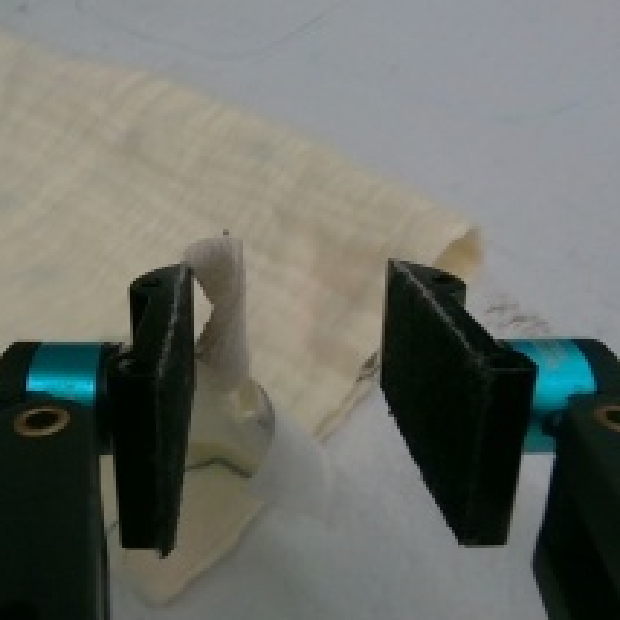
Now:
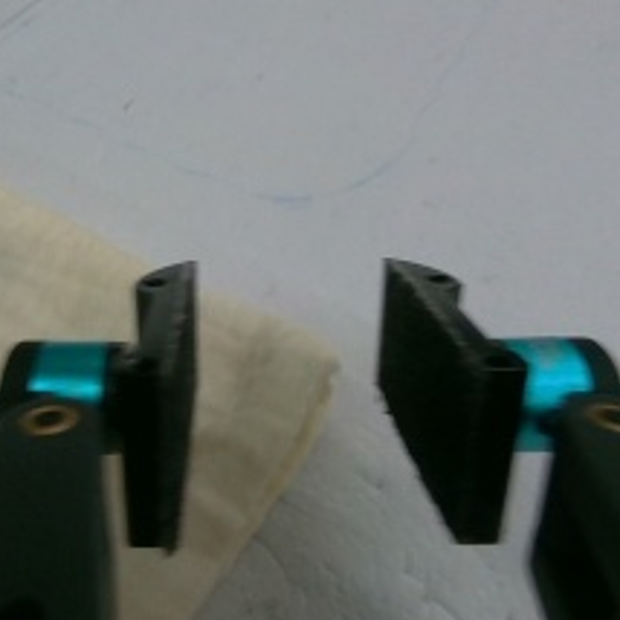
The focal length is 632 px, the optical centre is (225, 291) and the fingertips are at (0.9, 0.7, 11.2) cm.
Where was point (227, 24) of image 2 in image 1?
[460, 22]
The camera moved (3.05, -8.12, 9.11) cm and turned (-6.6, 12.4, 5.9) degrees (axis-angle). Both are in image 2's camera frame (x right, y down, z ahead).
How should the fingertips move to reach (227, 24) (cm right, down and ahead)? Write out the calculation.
Same point in image 1: (460, 22)
Lens distortion: small
Corrected for the turn = (460, 22) rotated by (6.6, -12.4, -5.9) degrees = (291, -69)
Parallax in y = -69 - 24 = -93 px
Pixels from centre = -69 - 291 = -360 px
Depth = (focal length * move down - pixels from centre * move ahead) / parallax = (632 * (-8.12) - (-360) * 9.11) / (-93) = (-5131.84 - (-3279.6)) / (-93) = -1852.24 / (-93) = 19.9 cm
Right of the camera = (x - centre x) * depth / focal length = (227 - 225) * 19.9 / 632 = 0.1 cm
Down from the camera = (y - centre y) * depth / focal length = (24 - 291) * 19.9 / 632 = -8.4 cm
From the fingertips = (right, down, depth) - fingertips = (0.1, -8.4, 19.9) - (0.9, 0.7, 11.2) = (-0.8, -9.1, 8.7) cm
Between the fingers? no
